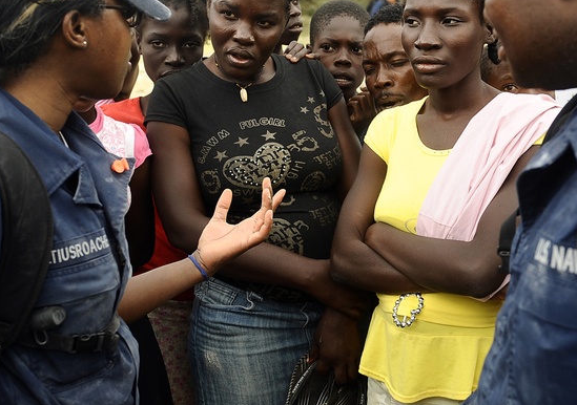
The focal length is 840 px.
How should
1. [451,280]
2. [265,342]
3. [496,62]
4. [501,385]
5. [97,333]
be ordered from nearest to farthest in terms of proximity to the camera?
1. [501,385]
2. [97,333]
3. [451,280]
4. [265,342]
5. [496,62]

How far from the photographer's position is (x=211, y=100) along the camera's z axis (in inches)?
120

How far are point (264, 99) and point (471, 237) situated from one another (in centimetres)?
96

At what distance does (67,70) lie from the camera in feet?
6.13

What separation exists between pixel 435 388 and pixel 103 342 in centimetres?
114

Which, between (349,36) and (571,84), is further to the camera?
(349,36)

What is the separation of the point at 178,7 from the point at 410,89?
1.05 m

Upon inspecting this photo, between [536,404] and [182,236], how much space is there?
70.1 inches

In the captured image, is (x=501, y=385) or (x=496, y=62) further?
(x=496, y=62)

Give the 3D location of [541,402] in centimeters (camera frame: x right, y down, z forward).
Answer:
(40, 31, 130)

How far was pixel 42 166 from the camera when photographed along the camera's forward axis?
1766 millimetres

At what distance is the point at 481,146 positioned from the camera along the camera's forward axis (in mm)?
2587

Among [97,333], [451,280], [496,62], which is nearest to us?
[97,333]

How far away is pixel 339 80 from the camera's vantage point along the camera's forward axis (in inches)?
159

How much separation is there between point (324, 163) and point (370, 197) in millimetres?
267

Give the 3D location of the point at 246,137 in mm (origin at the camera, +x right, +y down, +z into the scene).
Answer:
(-146, -227, 2975)

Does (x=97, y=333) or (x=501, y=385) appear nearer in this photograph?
(x=501, y=385)

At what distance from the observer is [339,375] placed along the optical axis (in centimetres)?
293

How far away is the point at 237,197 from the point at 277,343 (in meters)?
0.53

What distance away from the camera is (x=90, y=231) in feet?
6.04

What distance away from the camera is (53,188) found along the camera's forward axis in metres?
1.77

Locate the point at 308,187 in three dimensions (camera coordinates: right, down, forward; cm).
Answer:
(7, -5, 302)

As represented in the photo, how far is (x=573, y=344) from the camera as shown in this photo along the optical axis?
4.06ft
